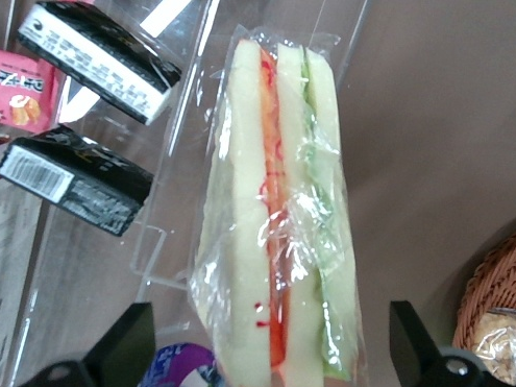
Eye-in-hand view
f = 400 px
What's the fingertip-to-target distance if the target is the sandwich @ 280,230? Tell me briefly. Measured from the fingertips, the sandwich @ 280,230 is 1.3 in away.
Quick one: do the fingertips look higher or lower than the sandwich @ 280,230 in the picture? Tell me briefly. In the picture, the fingertips appear lower than the sandwich @ 280,230.
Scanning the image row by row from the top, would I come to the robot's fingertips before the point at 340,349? Yes.
